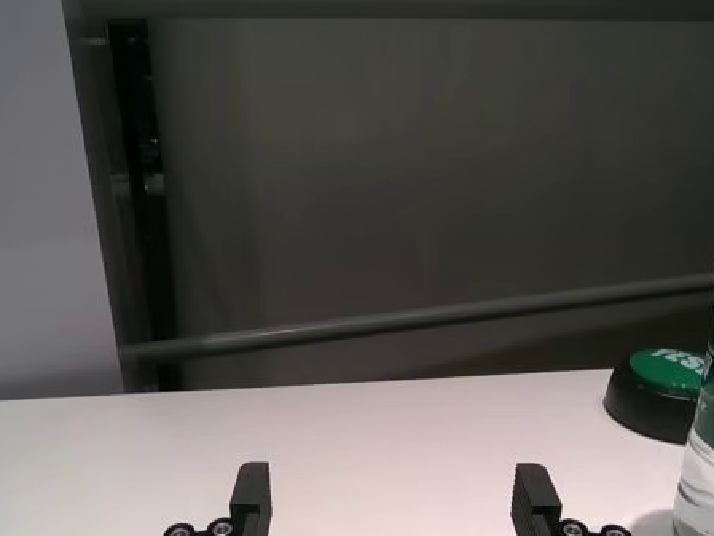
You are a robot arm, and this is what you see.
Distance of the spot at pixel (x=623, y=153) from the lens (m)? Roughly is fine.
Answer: 0.94 m.
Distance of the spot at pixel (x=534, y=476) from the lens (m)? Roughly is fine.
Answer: 0.16 m.
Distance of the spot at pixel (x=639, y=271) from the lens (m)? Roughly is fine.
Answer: 1.00 m.
